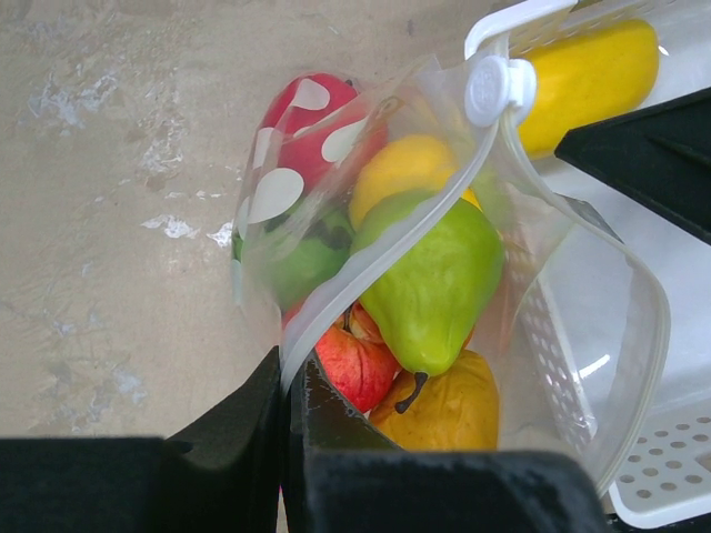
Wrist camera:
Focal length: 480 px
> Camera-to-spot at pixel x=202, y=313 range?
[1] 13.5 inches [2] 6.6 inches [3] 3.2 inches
1
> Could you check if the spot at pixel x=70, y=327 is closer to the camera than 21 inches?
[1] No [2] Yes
2
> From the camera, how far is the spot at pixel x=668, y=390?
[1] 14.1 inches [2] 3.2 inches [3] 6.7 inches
1
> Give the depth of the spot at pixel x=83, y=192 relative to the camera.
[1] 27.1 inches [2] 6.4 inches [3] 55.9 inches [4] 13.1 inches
4
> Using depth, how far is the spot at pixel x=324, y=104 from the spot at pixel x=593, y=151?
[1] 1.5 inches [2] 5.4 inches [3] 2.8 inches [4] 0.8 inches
2
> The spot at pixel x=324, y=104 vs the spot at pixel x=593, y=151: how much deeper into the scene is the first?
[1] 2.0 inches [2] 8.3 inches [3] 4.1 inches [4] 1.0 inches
1
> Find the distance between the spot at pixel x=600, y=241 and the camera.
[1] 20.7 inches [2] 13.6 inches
2
